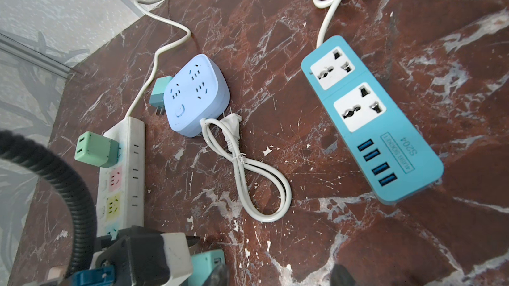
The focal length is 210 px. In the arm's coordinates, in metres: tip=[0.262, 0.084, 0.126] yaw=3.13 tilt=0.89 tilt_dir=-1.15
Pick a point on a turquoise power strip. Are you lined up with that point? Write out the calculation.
Turquoise power strip: at (369, 119)
Spot straight below the gripper: (334, 249)
Offset right in the picture ≈ 0.048 m
Offset up in the picture ≈ 0.101 m
Picture right, in the arm's axes = (cos(yaw), sin(yaw)) = (cos(3.13), sin(3.13)) = (-1.000, 0.012)
Picture up, in the arm's axes = (-sin(yaw), cos(yaw)) = (-0.012, -1.000)
Move = offset right × picture right + offset up × picture up = 0.048 × (-1.000, 0.012) + 0.101 × (-0.012, -1.000) = (-0.049, -0.100) m
New position = tip + move = (0.262, 0.084) + (-0.049, -0.100) = (0.213, -0.016) m
Length of the move = √((-0.049)² + (-0.100)²) = 0.111 m
Lined up (within 0.02 m)? 0.111 ≥ 0.02, so no
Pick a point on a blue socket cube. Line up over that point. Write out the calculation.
Blue socket cube: at (196, 97)
Spot straight below the gripper: (334, 249)
Offset right in the picture ≈ -0.165 m
Offset up in the picture ≈ 0.183 m
Picture right, in the arm's axes = (cos(yaw), sin(yaw)) = (cos(3.13), sin(3.13)) = (-1.000, 0.012)
Picture up, in the arm's axes = (-sin(yaw), cos(yaw)) = (-0.012, -1.000)
Move = offset right × picture right + offset up × picture up = -0.165 × (-1.000, 0.012) + 0.183 × (-0.012, -1.000) = (0.163, -0.185) m
New position = tip + move = (0.262, 0.084) + (0.163, -0.185) = (0.425, -0.101) m
Length of the move = √(0.163² + (-0.185)²) = 0.247 m
Lined up to begin with (within 0.02 m)? 0.247 ≥ 0.02, so no
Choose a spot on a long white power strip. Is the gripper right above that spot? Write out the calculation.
Long white power strip: at (125, 167)
Spot straight below the gripper: (334, 249)
Offset right in the picture ≈ -0.310 m
Offset up in the picture ≈ 0.108 m
Picture right, in the arm's axes = (cos(yaw), sin(yaw)) = (cos(3.13), sin(3.13)) = (-1.000, 0.012)
Picture up, in the arm's axes = (-sin(yaw), cos(yaw)) = (-0.012, -1.000)
Move = offset right × picture right + offset up × picture up = -0.310 × (-1.000, 0.012) + 0.108 × (-0.012, -1.000) = (0.309, -0.112) m
New position = tip + move = (0.262, 0.084) + (0.309, -0.112) = (0.571, -0.028) m
Length of the move = √(0.309² + (-0.112)²) = 0.329 m
Lined up (within 0.02 m)? 0.329 ≥ 0.02, so no
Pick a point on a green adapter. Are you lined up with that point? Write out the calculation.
Green adapter: at (95, 151)
Spot straight below the gripper: (334, 249)
Offset right in the picture ≈ -0.331 m
Offset up in the picture ≈ 0.125 m
Picture right, in the arm's axes = (cos(yaw), sin(yaw)) = (cos(3.13), sin(3.13)) = (-1.000, 0.012)
Picture up, in the arm's axes = (-sin(yaw), cos(yaw)) = (-0.012, -1.000)
Move = offset right × picture right + offset up × picture up = -0.331 × (-1.000, 0.012) + 0.125 × (-0.012, -1.000) = (0.330, -0.129) m
New position = tip + move = (0.262, 0.084) + (0.330, -0.129) = (0.592, -0.045) m
Length of the move = √(0.330² + (-0.129)²) = 0.354 m
Lined up (within 0.02 m)? 0.354 ≥ 0.02, so no
